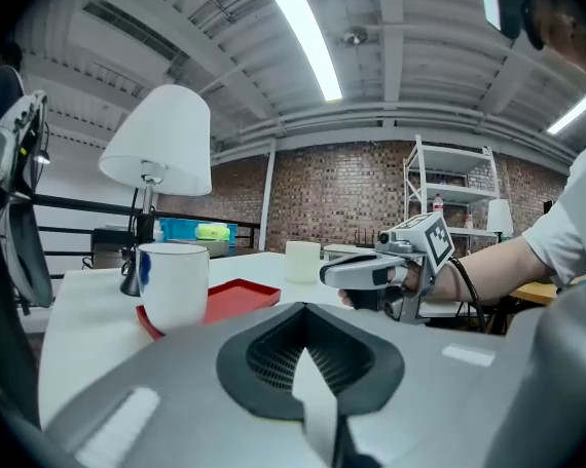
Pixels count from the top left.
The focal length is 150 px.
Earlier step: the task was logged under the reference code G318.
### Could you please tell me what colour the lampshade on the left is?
The lampshade is white.

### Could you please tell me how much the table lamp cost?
I'm sorry, but the lamp's price can't be told from this photo.

### Estimate depth: the mug located at (174,283).
Roughly 0.12 m.

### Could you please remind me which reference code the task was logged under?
Reference code G318.

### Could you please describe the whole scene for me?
A white table in a large indoor space holds a white mug, a red tray, a cream-coloured cup and a lamp with a white shade. On the right, a person's arm reaches in with a hand-held gripper device that has a black-and-white marker on it. Behind the table are a brick wall, a white shelving unit and a ceiling with bright strip lights.

